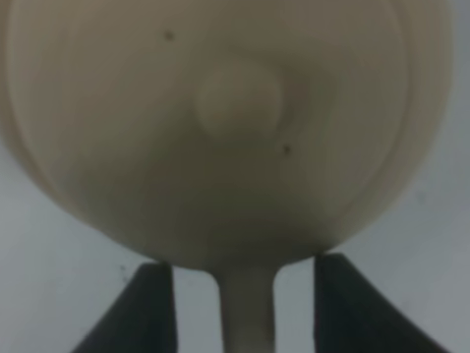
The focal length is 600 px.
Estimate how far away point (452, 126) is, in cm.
17.3
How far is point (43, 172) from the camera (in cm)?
16.1
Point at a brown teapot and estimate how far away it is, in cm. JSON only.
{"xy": [223, 85], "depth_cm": 13.2}
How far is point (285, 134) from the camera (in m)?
0.137
